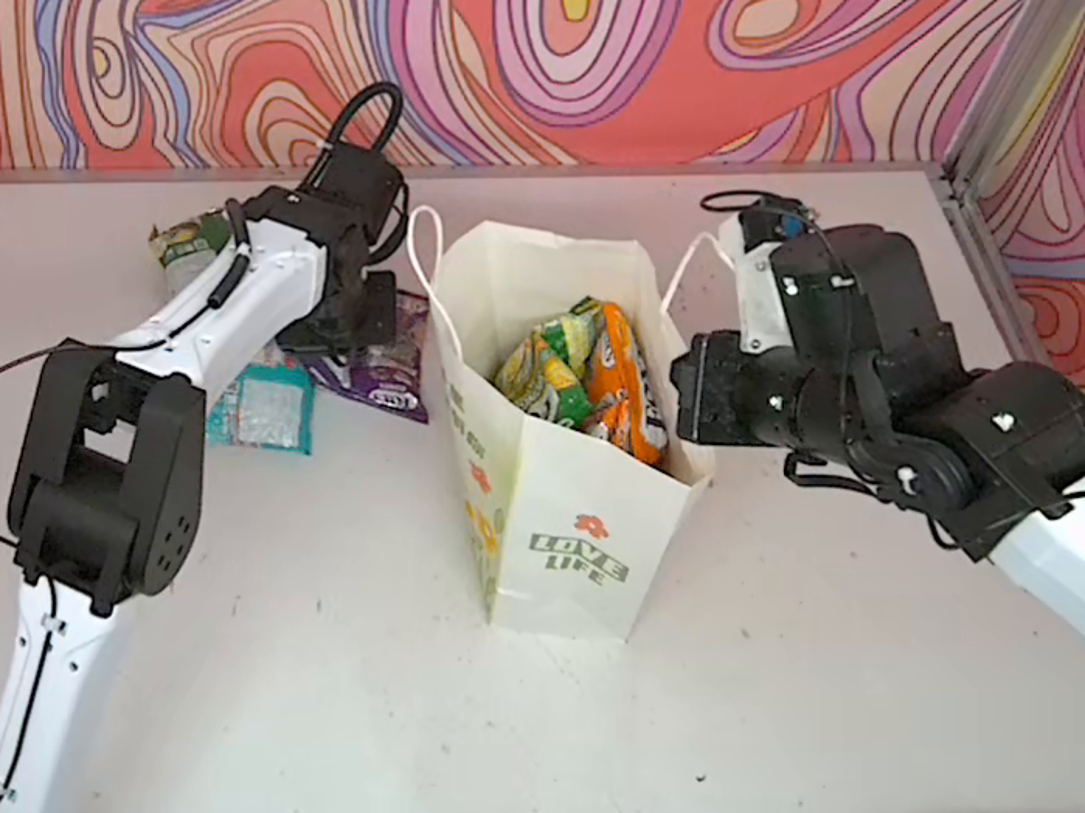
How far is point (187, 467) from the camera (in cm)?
62.8
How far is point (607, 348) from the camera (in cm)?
87.4
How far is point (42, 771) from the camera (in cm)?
63.4
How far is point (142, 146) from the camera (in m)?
1.245
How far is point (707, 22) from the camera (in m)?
1.150
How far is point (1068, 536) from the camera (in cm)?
47.2
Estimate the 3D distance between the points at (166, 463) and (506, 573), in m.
0.345
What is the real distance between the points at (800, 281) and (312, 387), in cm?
54.3
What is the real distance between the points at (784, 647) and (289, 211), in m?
0.529
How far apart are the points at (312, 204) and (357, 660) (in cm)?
36.7
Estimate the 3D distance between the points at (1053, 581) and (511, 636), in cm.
48.4
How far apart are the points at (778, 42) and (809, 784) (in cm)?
70.2
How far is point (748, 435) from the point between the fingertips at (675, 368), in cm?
10.5
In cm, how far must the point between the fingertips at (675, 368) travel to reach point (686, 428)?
10.7
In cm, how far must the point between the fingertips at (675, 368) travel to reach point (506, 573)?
20.8
